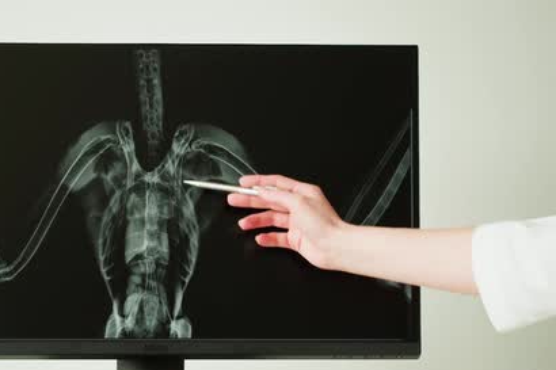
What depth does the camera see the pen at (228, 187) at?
It's about 1821 mm away.
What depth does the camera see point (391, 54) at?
It's about 1849 mm away.
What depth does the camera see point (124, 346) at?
It's about 1809 mm away.
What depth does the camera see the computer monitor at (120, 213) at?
It's about 1825 mm away.
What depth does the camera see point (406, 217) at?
It's about 1838 mm away.
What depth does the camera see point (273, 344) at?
It's about 1813 mm away.
